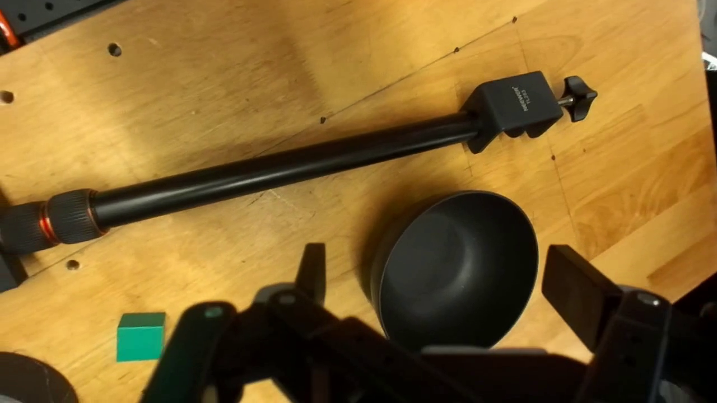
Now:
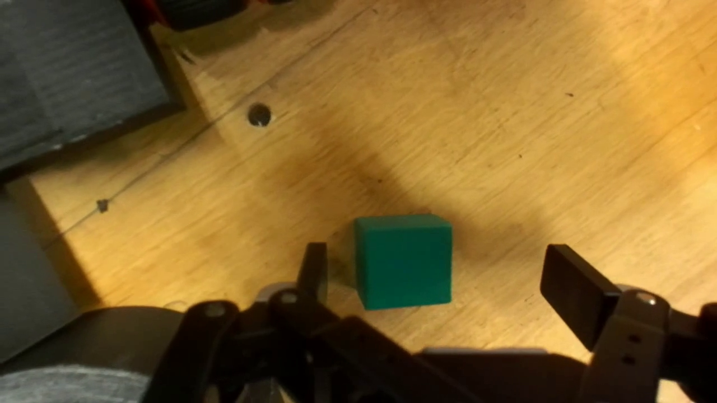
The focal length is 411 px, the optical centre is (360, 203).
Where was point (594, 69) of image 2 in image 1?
[257, 251]
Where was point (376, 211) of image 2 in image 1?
[135, 310]
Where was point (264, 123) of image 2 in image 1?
[75, 268]
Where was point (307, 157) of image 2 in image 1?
[98, 285]
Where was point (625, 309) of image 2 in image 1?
on the gripper
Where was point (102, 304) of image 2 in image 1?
out of view
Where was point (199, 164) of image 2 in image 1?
[37, 286]
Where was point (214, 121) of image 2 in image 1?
[47, 267]
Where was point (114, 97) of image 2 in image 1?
out of view
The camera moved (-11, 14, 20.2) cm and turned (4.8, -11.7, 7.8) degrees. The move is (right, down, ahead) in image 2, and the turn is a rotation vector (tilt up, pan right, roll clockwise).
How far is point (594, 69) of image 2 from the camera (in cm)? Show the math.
In image 1: (257, 251)
Lens distortion: small
With the camera's turn undone = (257, 251) rotated by (-4.8, 11.7, -7.8) degrees = (352, 292)
Disparity in x = 352 - 594 = -242 px
Pixels from centre = 352 - 360 = -8 px
Depth = (focal length * move right - pixels from centre * move ahead) / disparity = (411 * (-11) - (-8) * 20.2) / (-242) = (-4521 - (-161.6)) / (-242) = -4359.4 / (-242) = 18.0 cm
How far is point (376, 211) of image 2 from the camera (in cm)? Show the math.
In image 1: (135, 310)
Lens distortion: small
With the camera's turn undone = (135, 310) rotated by (-4.8, 11.7, -7.8) degrees = (247, 360)
Disparity in y = 360 - 211 = 149 px
Pixels from centre = 360 - 203 = 157 px
Depth = (focal length * move down - pixels from centre * move ahead) / disparity = (411 * 14 - 157 * 20.2) / 149 = (5754 - 3171.4) / 149 = 2582.6 / 149 = 17.3 cm
